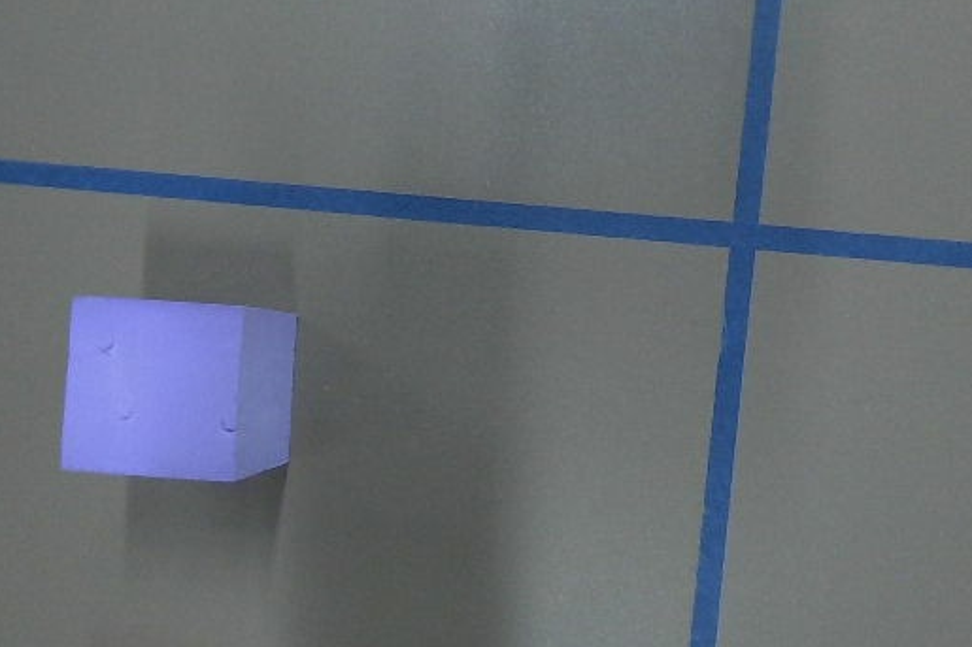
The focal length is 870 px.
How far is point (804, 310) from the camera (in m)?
0.34
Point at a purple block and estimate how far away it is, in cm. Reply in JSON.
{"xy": [176, 385], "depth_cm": 29.6}
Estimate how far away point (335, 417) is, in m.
0.35
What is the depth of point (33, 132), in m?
0.36
